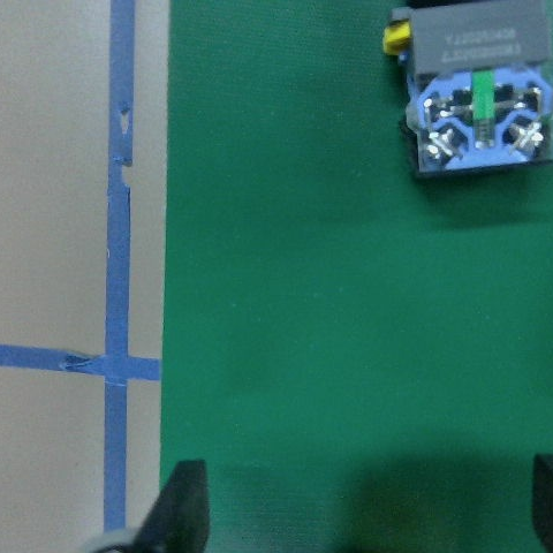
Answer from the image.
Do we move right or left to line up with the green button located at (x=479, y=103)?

right

